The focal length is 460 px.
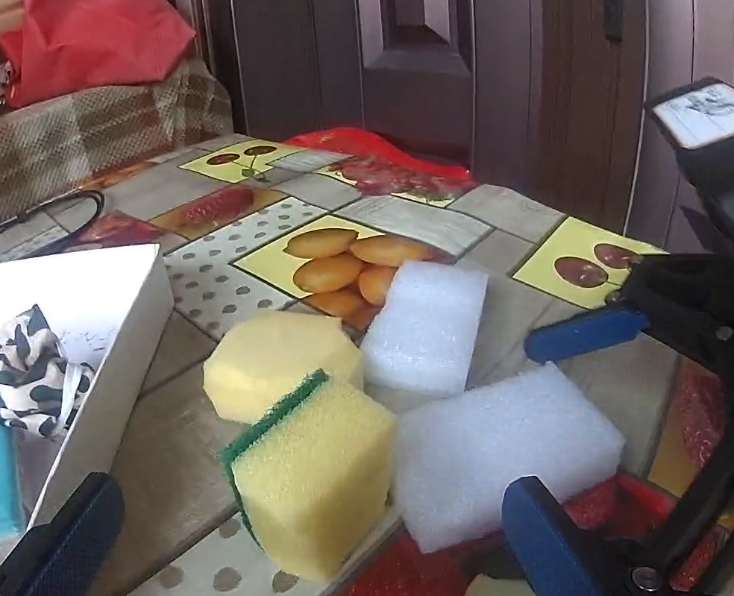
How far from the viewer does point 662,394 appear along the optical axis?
0.195m

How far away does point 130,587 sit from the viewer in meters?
0.117

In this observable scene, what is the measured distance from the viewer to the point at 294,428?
11.1 cm

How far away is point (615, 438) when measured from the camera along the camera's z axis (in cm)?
15.2

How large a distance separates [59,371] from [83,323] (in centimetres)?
11.0

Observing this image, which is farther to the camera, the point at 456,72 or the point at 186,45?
the point at 456,72

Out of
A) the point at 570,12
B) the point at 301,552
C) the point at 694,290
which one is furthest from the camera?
the point at 570,12

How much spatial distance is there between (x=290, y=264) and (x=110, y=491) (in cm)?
22.2

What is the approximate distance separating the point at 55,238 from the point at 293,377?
35.6 centimetres

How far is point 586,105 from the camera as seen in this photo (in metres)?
0.415

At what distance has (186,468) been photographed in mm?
164

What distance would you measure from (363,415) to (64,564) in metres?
0.082

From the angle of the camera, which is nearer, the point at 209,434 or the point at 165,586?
the point at 165,586

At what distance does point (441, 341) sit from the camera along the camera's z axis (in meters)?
0.203

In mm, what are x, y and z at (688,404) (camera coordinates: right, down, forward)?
(166, 47, 188)

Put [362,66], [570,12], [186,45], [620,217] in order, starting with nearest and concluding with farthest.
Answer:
[570,12] < [620,217] < [186,45] < [362,66]

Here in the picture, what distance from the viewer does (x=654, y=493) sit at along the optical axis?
14.9 centimetres

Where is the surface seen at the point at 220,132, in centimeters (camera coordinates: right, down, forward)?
(-23.4, -28.1, 70.2)

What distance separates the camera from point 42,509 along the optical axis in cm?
10.1

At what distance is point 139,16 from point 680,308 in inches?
27.68

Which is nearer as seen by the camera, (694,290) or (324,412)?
(324,412)

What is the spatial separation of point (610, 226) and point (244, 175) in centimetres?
40.0

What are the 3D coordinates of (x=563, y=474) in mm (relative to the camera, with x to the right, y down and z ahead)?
(71, 59, 143)
